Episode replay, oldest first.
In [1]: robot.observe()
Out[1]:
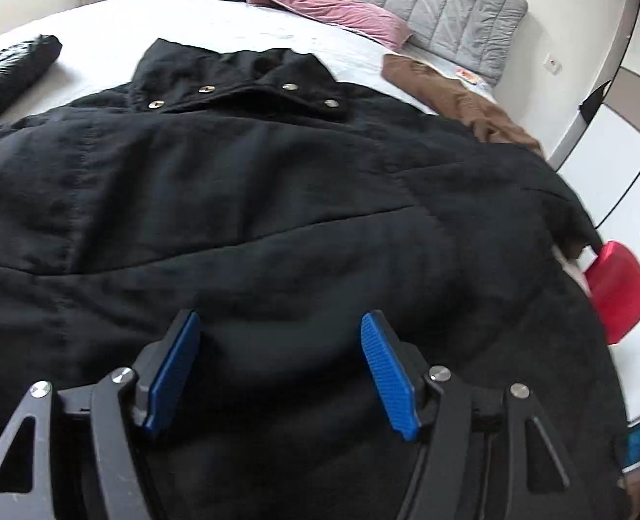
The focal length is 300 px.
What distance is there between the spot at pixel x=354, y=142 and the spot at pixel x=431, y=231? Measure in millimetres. 98 millimetres
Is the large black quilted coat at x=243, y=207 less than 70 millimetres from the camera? no
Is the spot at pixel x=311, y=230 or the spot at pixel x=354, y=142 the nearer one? the spot at pixel x=311, y=230
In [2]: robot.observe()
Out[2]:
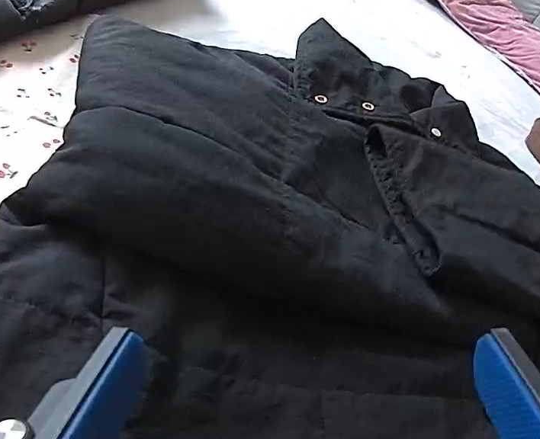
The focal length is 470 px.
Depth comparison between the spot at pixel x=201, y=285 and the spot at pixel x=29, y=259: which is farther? the spot at pixel x=201, y=285
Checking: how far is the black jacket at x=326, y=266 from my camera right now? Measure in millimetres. 241 millimetres
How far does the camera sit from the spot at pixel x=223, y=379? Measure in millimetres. 188 millimetres
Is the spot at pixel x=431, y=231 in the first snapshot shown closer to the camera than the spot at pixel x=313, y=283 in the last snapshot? yes
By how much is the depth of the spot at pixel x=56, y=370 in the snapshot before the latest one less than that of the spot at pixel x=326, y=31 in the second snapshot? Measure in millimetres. 411 millimetres
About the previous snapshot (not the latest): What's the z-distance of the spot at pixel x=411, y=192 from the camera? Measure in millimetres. 216 millimetres
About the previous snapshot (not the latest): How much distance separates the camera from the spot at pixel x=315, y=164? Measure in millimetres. 188 millimetres
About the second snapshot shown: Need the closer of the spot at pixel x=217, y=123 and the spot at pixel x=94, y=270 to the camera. the spot at pixel x=94, y=270
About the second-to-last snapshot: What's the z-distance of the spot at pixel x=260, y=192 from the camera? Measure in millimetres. 157 millimetres
